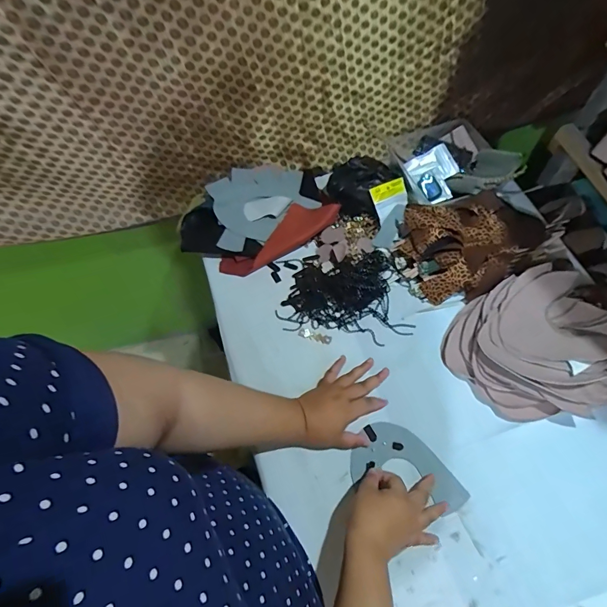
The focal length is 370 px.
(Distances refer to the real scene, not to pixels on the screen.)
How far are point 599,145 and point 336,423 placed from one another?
2.207 ft

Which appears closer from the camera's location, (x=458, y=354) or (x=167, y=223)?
(x=458, y=354)

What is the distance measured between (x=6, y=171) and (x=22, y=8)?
0.335 meters

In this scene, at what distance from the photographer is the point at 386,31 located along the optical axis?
0.671 metres

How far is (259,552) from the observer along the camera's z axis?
0.371 meters

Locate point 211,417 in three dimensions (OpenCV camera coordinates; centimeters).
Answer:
(-10.4, 13.1, 43.6)

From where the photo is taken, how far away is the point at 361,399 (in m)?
0.580

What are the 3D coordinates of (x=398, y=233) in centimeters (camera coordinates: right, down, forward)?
(18.9, -13.8, 72.3)

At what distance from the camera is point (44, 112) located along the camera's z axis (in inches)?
25.72

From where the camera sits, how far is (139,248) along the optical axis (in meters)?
1.037

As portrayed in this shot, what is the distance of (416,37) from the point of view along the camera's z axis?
69.4 centimetres

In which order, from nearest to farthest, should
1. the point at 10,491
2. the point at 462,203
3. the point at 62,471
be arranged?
1. the point at 10,491
2. the point at 62,471
3. the point at 462,203

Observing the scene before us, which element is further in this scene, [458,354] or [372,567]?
[458,354]

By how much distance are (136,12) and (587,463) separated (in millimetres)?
968

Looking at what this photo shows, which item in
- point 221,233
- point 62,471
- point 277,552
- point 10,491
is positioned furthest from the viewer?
point 221,233

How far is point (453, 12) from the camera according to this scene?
0.660 metres

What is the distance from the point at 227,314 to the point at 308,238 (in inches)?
8.60

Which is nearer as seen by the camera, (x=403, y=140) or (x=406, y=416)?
(x=406, y=416)

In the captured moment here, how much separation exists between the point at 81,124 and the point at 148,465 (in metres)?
0.667

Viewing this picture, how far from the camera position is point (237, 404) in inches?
18.41

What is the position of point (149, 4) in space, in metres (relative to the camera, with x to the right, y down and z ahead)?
(-0.228, -0.445, 0.555)

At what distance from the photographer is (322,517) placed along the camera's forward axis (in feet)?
1.823

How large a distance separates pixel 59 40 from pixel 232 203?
0.354 meters
